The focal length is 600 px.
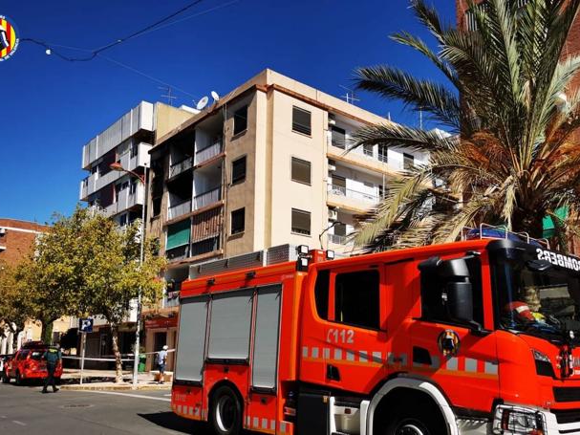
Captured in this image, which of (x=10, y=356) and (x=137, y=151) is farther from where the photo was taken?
(x=137, y=151)

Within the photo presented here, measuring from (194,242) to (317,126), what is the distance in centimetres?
984

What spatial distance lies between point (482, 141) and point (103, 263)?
58.3 ft

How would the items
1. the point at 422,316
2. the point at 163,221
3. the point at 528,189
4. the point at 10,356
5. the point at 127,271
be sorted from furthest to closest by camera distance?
the point at 163,221 → the point at 10,356 → the point at 127,271 → the point at 528,189 → the point at 422,316

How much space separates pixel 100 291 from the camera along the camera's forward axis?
81.8 feet

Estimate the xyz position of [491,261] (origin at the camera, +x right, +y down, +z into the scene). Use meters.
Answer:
(2.17, 0.47, 6.43)

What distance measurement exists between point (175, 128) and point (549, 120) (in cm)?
3215

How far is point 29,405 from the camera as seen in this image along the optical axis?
16.1 m

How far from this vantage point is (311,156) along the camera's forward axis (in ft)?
108

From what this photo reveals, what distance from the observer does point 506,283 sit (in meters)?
6.35

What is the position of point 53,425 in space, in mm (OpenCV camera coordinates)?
(-4563, 4030, 11784)

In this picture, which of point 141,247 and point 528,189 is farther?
point 141,247

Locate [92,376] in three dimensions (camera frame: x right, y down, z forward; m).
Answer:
(-10.78, 8.65, 33.17)

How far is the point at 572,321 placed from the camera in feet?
22.3

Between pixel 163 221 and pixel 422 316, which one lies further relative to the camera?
pixel 163 221

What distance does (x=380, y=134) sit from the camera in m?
12.1

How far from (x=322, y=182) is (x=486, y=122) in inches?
873

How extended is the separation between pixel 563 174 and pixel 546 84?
5.23ft

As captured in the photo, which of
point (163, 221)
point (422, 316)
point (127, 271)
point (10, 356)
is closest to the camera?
point (422, 316)

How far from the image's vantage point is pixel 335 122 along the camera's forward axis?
116 ft

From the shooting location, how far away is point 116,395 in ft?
64.5

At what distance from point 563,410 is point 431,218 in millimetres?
6328

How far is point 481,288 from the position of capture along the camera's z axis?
642 cm
